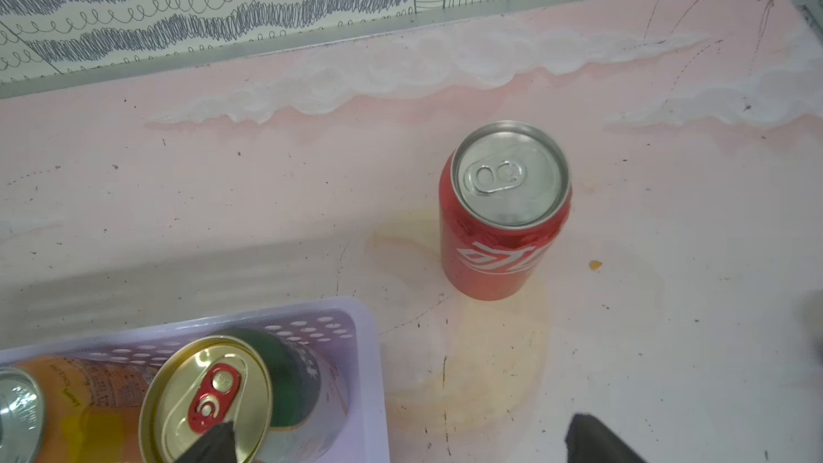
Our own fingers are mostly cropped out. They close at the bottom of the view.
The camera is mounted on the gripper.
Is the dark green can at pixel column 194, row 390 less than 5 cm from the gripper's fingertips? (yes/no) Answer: No
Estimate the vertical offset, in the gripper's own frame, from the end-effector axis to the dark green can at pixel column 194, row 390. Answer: Down: 3.6 cm
